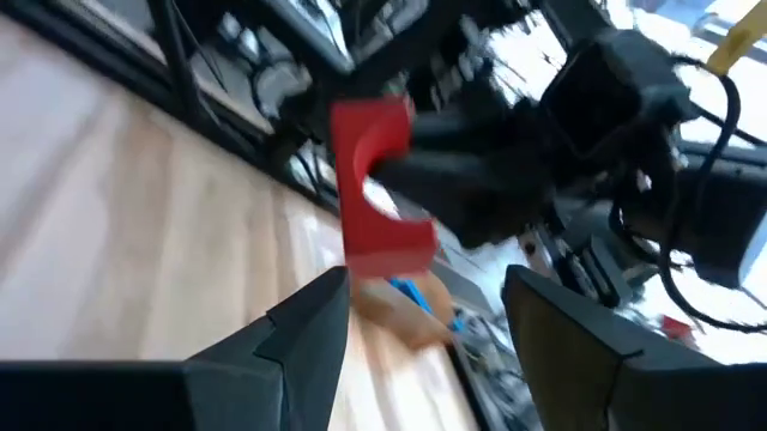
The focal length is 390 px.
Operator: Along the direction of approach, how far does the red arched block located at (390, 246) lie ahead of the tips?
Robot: 1.4 centimeters
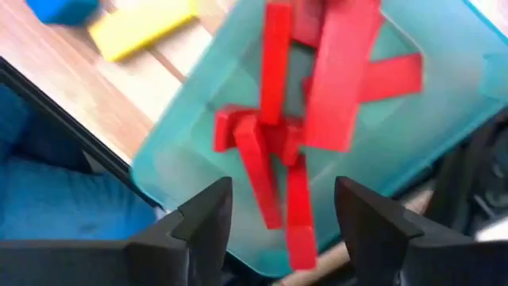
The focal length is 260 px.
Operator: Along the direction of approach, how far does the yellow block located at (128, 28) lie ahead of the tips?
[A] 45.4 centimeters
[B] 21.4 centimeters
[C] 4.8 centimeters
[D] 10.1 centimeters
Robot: D
